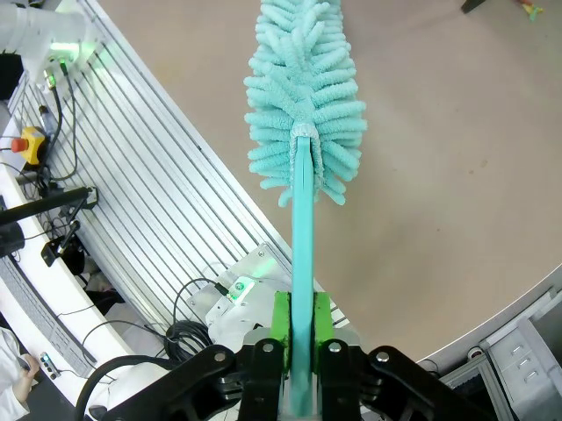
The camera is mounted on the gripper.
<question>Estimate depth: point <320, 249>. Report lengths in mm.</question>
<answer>436mm</answer>
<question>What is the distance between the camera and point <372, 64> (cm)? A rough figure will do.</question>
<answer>35cm</answer>
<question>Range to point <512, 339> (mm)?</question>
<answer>1174mm</answer>
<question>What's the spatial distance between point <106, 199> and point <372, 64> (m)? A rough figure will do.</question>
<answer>0.62m</answer>
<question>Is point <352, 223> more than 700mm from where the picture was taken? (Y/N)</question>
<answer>N</answer>
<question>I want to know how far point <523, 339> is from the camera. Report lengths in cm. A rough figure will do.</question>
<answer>111cm</answer>
